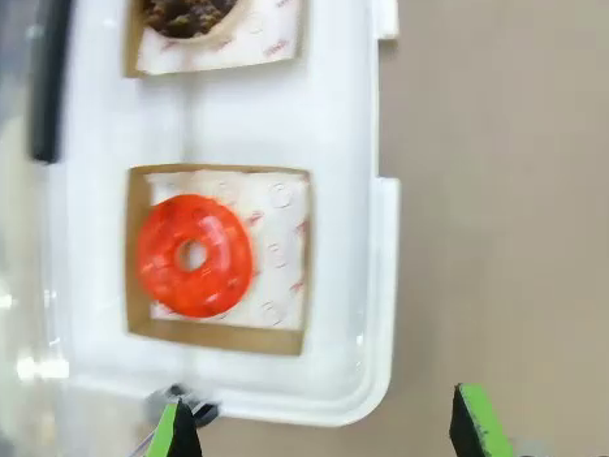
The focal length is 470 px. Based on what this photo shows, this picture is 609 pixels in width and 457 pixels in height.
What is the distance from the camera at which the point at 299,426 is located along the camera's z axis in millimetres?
362

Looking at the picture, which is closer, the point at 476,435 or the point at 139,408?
the point at 476,435

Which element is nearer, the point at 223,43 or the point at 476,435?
the point at 476,435

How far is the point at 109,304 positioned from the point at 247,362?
5.17 inches

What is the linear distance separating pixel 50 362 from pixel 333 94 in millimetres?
344

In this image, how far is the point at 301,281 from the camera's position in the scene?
339 millimetres

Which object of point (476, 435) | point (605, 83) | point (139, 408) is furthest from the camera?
point (139, 408)

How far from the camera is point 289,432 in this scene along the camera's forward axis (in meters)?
0.36

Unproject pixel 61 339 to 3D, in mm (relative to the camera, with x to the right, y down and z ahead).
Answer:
(-219, 97, 378)

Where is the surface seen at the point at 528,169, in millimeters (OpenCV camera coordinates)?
(164, -45, 318)

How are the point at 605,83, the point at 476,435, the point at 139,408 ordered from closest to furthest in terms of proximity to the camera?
the point at 476,435 < the point at 605,83 < the point at 139,408

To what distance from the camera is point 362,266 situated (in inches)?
12.99

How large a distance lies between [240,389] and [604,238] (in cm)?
30.5

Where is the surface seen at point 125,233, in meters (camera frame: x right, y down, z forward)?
(-0.135, 0.003, 0.339)

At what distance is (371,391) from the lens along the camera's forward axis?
0.32 m

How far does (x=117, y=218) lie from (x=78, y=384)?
0.15 meters

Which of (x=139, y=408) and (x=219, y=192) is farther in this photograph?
(x=139, y=408)

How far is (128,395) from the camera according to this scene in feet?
1.17

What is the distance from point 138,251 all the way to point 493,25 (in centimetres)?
31.8

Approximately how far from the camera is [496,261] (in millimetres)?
326

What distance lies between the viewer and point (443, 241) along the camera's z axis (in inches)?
13.10

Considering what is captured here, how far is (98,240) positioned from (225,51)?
18.8 centimetres

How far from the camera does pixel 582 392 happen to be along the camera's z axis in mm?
319
